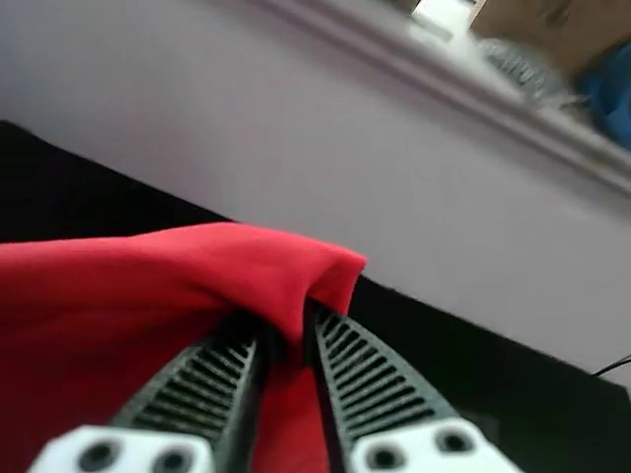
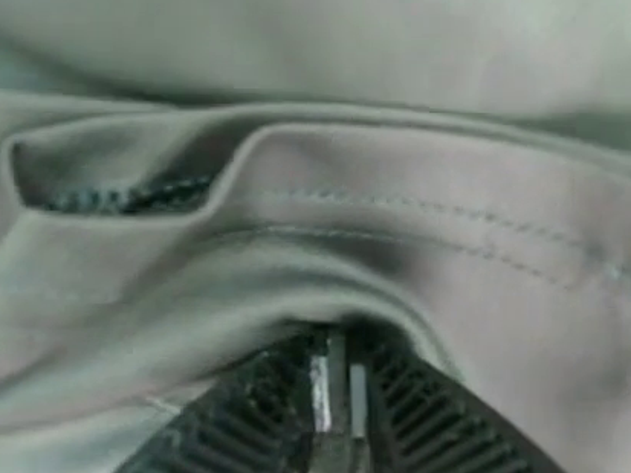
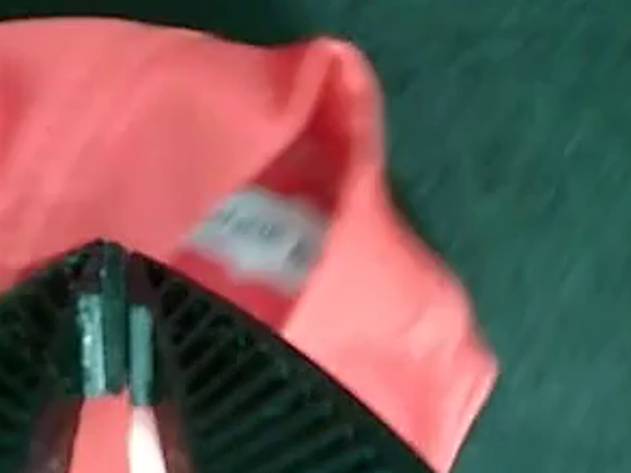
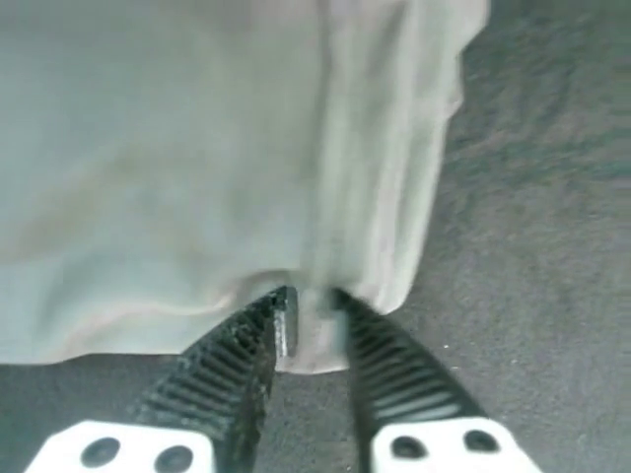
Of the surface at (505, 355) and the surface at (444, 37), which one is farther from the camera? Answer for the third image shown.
surface at (505, 355)
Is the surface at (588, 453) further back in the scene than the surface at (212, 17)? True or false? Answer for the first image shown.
True
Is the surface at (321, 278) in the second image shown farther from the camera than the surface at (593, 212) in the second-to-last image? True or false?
False
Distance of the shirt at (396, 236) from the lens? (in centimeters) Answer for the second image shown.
13.3
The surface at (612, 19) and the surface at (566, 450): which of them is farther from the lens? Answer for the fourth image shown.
surface at (566, 450)
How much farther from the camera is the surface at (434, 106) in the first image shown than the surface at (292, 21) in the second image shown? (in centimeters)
26.6
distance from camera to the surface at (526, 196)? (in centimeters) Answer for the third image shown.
15.1
